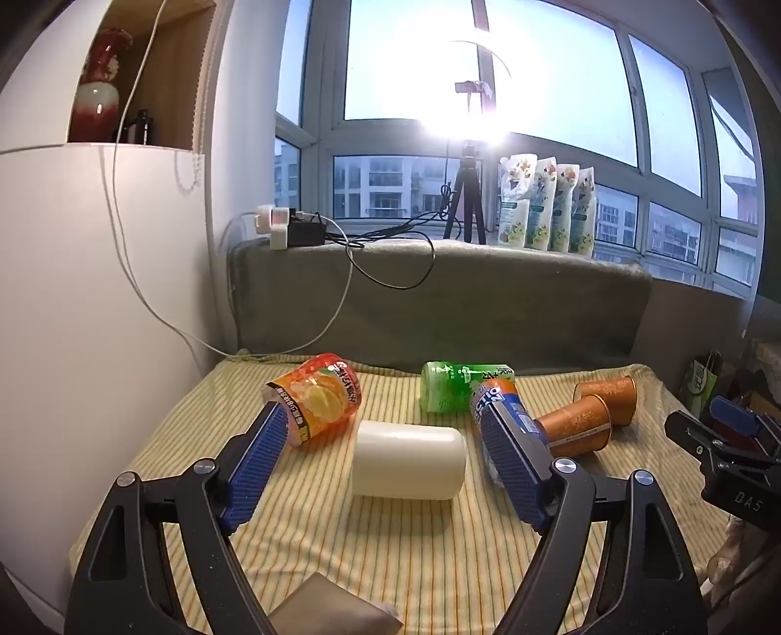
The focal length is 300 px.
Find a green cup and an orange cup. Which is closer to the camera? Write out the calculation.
Green cup: pixel (457, 383), depth ≈ 35.6 cm
Orange cup: pixel (318, 399), depth ≈ 30.7 cm
Compare the depths: 30.7 < 35.6
Answer: orange cup
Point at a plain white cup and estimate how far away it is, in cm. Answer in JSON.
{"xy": [409, 462], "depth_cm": 23.2}
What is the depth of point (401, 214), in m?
1.220
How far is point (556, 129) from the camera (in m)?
1.000
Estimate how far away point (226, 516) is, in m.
0.062
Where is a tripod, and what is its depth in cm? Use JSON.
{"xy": [468, 185], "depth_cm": 52.9}
